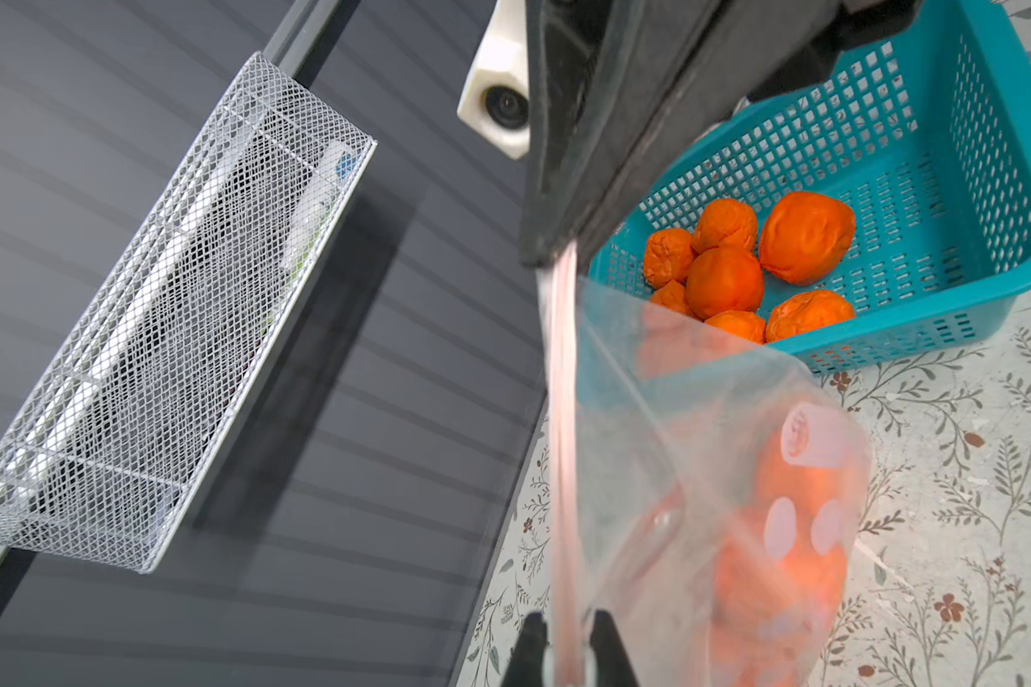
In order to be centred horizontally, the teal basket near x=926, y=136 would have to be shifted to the left.
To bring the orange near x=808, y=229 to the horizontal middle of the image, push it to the left.
